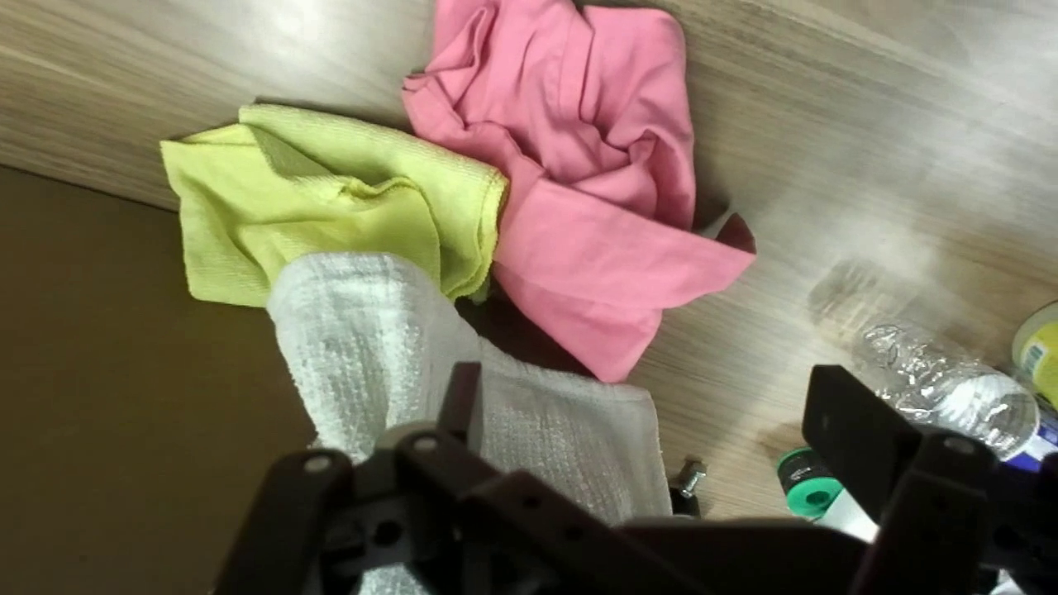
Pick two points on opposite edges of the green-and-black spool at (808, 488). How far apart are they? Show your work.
Actual span ≈ 5.8 cm
Edge pixels: (783, 455), (827, 512)
Apparent span = sqrt((827 - 783)^2 + (512 - 455)^2) = 72 px
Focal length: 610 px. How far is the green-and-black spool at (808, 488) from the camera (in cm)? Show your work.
Depth = focal length * actual span / apparent span = 610 * 5.8 / 72 = 49.1 cm
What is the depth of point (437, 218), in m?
0.35
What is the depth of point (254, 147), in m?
0.34
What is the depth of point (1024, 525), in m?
0.11
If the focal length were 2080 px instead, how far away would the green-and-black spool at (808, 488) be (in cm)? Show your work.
Depth = focal length * actual span / apparent span = 2080 * 5.8 / 72 = 167.6 cm
